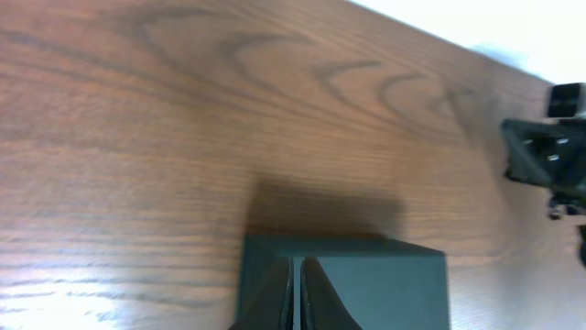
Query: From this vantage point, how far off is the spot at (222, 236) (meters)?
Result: about 0.29 m
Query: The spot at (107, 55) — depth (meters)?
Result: about 0.25 m
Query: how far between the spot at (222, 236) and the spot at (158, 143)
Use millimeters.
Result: about 107 mm
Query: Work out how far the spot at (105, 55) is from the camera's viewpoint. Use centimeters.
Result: about 25 cm
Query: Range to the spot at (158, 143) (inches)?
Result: about 11 in
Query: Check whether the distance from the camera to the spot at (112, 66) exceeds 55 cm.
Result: no
